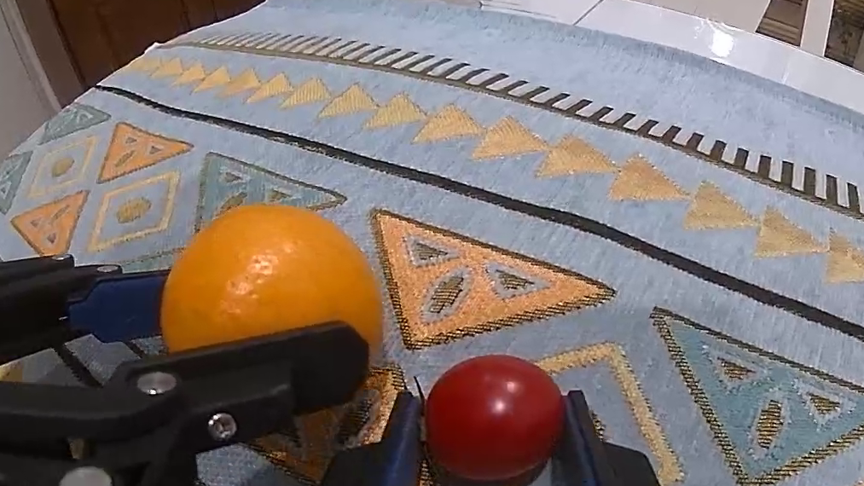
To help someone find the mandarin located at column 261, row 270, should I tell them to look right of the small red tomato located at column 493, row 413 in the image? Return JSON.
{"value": "no"}
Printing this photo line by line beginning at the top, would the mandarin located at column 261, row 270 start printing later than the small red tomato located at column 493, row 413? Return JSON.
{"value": "no"}
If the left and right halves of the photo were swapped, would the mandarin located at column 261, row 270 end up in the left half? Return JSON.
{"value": "no"}
